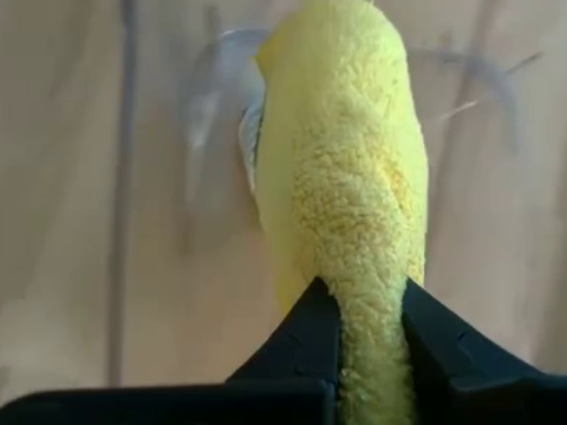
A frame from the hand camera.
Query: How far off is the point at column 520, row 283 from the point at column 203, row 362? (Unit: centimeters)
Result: 14.2cm
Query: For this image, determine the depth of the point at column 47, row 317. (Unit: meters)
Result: 0.161m
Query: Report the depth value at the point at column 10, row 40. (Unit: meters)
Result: 0.164m
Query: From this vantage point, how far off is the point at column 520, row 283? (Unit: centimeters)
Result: 19.5cm
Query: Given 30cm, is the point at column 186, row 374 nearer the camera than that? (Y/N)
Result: Y
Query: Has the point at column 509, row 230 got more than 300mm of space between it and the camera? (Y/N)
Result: N
